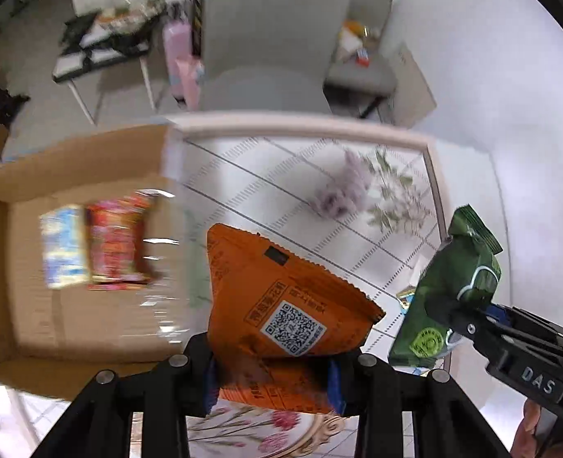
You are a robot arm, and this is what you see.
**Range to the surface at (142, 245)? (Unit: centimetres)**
26.7 centimetres

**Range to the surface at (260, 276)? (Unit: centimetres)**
8.6 centimetres

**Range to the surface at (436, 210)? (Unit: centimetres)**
41.2 centimetres

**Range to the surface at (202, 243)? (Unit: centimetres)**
30.2 centimetres

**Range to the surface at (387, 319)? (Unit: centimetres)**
34.9 centimetres

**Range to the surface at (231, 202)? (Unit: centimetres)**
32.0 centimetres

